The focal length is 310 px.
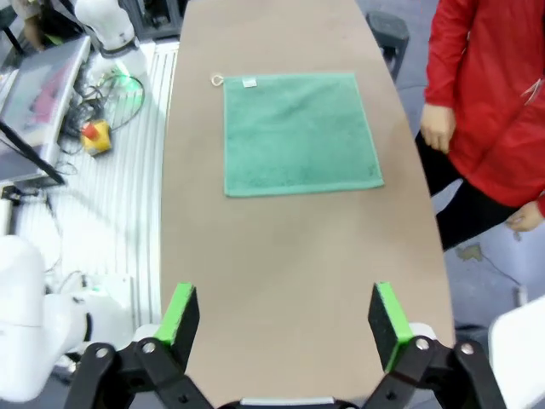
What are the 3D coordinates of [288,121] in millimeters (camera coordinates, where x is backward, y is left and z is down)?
(-700, -33, -210)

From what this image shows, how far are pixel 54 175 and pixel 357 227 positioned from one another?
0.756m

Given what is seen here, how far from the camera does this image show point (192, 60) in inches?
29.97

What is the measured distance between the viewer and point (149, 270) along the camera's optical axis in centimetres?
70.3

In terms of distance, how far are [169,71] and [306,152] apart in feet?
1.963

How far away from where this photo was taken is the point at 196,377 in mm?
508

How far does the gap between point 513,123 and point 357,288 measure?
476mm

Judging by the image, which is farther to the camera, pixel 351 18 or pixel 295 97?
pixel 351 18

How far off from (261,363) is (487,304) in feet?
5.239

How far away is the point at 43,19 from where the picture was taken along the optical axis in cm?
148.9

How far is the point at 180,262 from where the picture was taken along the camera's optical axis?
0.579 metres

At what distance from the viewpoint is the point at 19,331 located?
0.275 m

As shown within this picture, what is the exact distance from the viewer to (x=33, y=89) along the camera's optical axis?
825 mm

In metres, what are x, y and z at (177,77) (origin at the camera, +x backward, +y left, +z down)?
(-0.736, 0.254, -0.354)

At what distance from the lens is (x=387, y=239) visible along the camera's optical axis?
61.9 centimetres

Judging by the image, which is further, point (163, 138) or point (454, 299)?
point (454, 299)

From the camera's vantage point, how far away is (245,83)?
2.409ft

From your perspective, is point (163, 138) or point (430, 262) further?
point (163, 138)

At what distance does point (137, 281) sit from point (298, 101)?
0.590 metres

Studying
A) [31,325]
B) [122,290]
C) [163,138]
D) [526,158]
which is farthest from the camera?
[163,138]

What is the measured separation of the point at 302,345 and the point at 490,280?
157.6 cm

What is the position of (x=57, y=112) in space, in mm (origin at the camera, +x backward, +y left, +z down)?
(-784, 696, -316)

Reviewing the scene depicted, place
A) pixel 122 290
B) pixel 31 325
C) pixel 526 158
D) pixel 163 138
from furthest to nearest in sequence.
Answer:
pixel 163 138 > pixel 122 290 > pixel 526 158 > pixel 31 325
